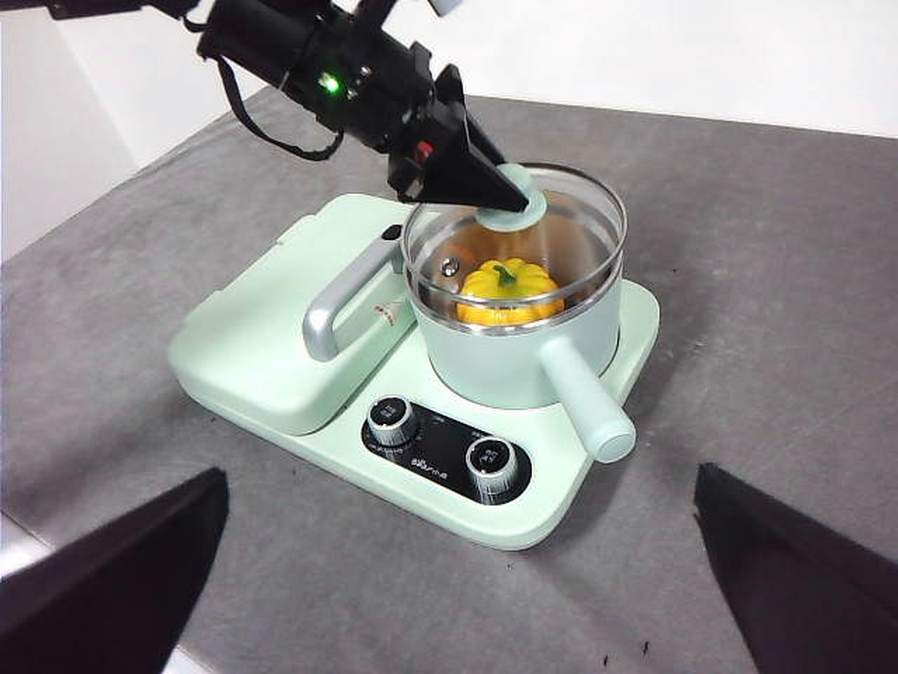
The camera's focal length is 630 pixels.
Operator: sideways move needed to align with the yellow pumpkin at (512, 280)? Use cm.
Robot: Right 4.0 centimetres
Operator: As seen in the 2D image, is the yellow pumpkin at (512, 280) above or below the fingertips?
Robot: Above
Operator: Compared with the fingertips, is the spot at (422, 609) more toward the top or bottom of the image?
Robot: Bottom
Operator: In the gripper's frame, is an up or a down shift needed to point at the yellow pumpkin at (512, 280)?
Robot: Down
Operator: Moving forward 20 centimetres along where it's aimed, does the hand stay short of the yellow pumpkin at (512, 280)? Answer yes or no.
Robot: Yes
